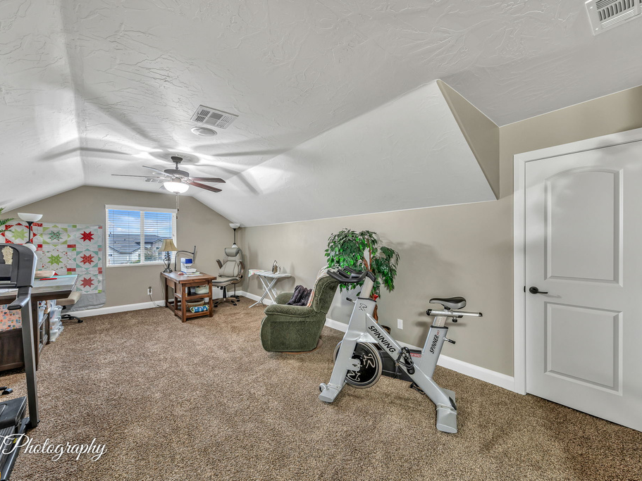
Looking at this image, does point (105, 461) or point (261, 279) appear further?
point (261, 279)

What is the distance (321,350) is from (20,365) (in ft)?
10.1

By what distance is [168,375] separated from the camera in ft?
8.99

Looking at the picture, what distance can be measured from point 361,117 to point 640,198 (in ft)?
6.67

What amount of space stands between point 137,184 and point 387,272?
465cm

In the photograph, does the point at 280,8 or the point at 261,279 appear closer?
the point at 280,8

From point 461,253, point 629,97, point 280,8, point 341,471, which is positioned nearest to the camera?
point 280,8

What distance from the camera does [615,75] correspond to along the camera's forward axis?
171 cm

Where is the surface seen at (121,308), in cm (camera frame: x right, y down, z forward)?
(-376, 128, 517)

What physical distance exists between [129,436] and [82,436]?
1.01ft

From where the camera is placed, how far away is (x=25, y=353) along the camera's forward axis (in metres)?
1.86

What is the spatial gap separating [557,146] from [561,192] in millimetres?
368

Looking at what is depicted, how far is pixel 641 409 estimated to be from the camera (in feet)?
5.97

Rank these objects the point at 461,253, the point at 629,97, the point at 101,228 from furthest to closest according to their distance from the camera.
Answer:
the point at 101,228
the point at 461,253
the point at 629,97

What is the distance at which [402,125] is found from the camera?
2.24m

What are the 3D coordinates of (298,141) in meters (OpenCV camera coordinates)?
(-0.23, -1.04, 2.83)

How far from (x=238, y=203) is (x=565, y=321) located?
498 centimetres

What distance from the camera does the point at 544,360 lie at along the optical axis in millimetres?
2232

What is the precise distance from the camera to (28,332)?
1.86 meters

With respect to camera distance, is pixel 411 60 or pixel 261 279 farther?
pixel 261 279

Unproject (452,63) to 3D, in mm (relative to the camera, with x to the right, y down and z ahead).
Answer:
(786, -1052, 1602)

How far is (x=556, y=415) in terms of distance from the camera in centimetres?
205

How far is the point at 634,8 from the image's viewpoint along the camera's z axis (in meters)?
1.21
